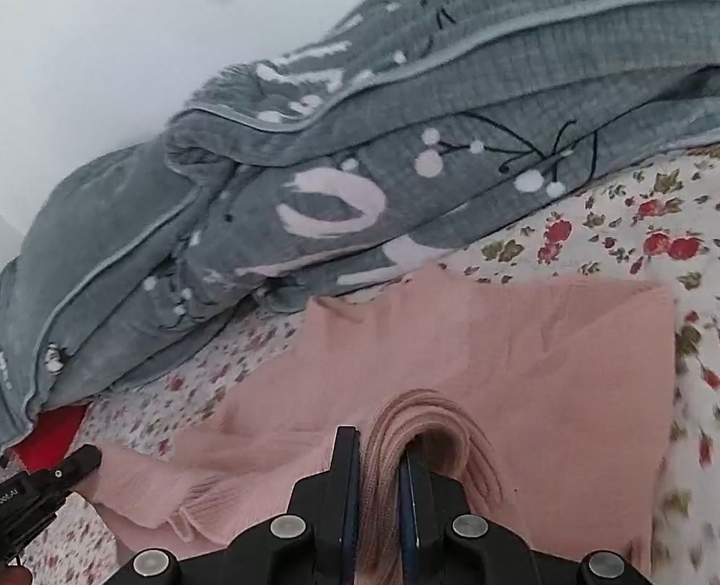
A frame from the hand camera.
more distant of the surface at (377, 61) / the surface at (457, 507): The surface at (377, 61).
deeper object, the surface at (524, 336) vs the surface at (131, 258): The surface at (131, 258).
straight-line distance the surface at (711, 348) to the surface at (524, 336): 11 cm.
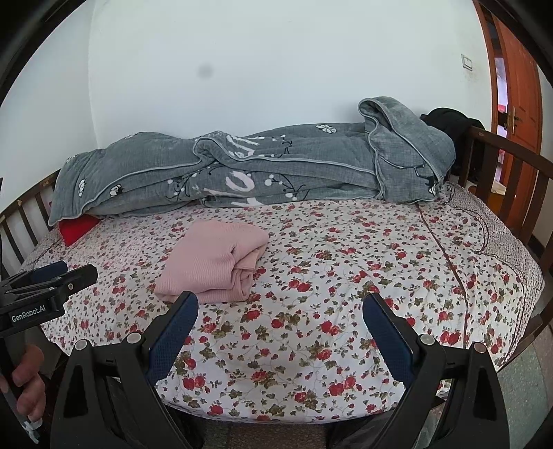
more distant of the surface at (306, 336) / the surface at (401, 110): The surface at (401, 110).
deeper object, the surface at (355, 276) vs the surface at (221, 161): The surface at (221, 161).
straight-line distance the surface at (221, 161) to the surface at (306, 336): 61 cm.
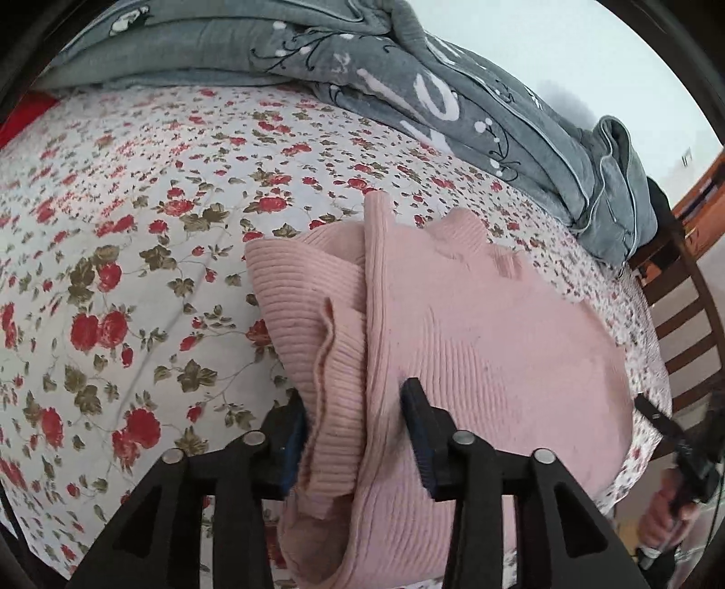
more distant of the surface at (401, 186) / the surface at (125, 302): The surface at (401, 186).
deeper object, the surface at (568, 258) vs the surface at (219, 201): The surface at (568, 258).
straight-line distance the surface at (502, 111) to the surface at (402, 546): 56 cm.
